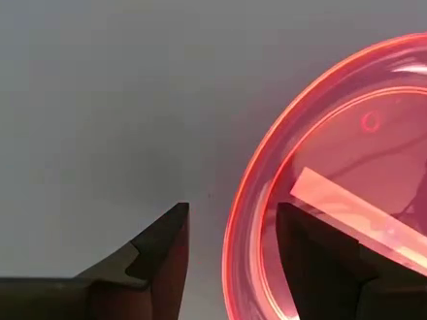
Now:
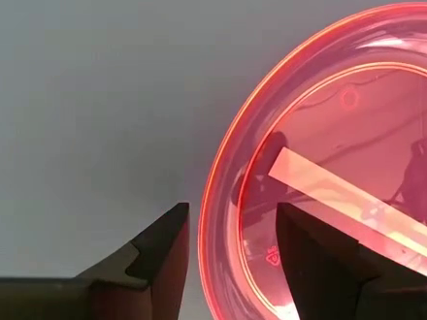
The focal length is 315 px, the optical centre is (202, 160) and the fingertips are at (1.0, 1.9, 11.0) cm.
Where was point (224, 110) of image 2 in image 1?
[250, 126]
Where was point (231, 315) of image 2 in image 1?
out of view
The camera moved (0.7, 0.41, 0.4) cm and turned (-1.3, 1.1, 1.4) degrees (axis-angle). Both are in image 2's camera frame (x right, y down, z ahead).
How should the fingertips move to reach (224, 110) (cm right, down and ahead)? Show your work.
Match in image 1: (250, 126)
Lens distortion: small
Corrected for the turn = (250, 126) rotated by (1.3, -1.1, -1.4) degrees = (243, 118)
Disparity in x = 243 − 224 = 19 px
Pixels from centre = 243 − 202 = 41 px
Depth = (focal length × move right − pixels from centre × move ahead) / disparity = (315 × 0.7 − 41 × 0.4) / 19 = (220.5 − 16.4) / 19 = 204.1 / 19 = 10.7 cm
Right of the camera = (x − centre x) × depth / focal length = (224 − 202) × 10.7 / 315 = 0.7 cm
Down from the camera = (y − centre y) × depth / focal length = (110 − 160) × 10.7 / 315 = -1.7 cm
From the fingertips = (right, down, depth) − fingertips = (0.7, -1.7, 10.7) − (1.0, 1.9, 11.0) = (-0.3, -3.6, -0.3) cm
Would closing now pinch that exact spot? no
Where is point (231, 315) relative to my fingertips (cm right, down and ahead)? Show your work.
Match in image 1: out of view, so can't triangulate
Depth ≈ 13.0 cm
Right of the camera = (x − centre x) × depth / focal length = (231 − 202) × 13.0 / 315 = 1.2 cm
Down from the camera = (y − centre y) × depth / focal length = (315 − 160) × 13.0 / 315 = 6.4 cm
From the fingertips = (right, down, depth) − fingertips = (1.2, 6.4, 13.0) − (1.0, 1.9, 11.0) = (0.2, 4.5, 2.0) cm
Would closing now pinch that exact spot? no
